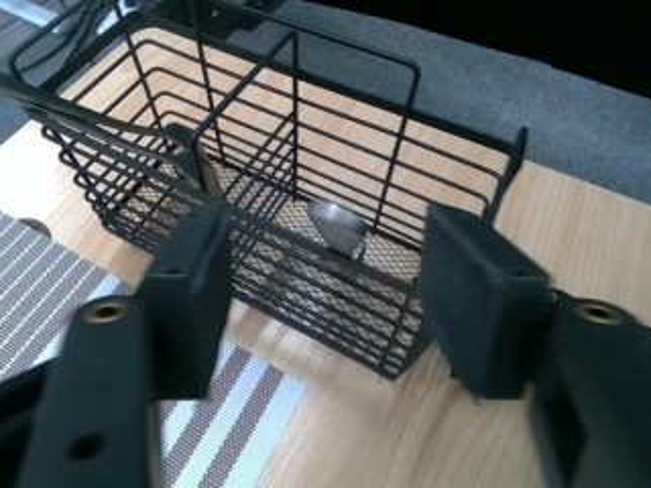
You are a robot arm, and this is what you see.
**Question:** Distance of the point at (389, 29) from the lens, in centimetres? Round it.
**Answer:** 142 centimetres

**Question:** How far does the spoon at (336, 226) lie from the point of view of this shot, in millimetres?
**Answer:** 295 millimetres

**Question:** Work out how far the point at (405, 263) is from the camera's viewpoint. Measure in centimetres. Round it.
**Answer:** 29 centimetres

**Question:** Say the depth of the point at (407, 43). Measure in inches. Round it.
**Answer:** 55 inches

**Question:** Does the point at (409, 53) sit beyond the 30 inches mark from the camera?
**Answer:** yes

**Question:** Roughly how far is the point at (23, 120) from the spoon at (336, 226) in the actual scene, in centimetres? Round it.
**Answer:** 129 centimetres

